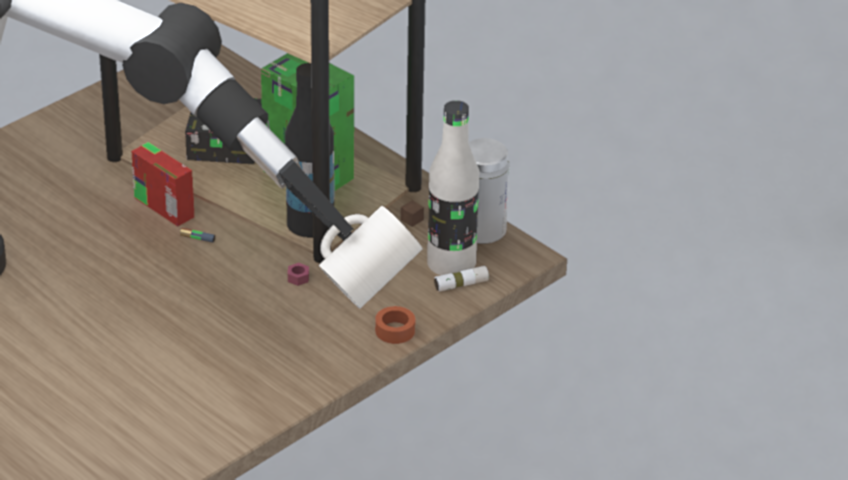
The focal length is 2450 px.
Query: Determine whether the box located at [163, 184] is located at a distance greater than 5 feet from the camera. (yes/no)
Result: Yes
Query: How far is the spot at pixel [144, 3] from the spot at pixel [475, 240]?
Result: Close to 7.4 feet.
Query: quick q: the mug located at [368, 255] under 21 feet from the cam? (yes/no)
Result: Yes
Query: How far is the nut located at [298, 274] from me, looking through this camera?
Result: Its depth is about 9.8 feet.
Query: Which sits in front relative to the camera, the battery located at [197, 235] or the spot at pixel [144, 3]?
Result: The battery located at [197, 235], it seems.
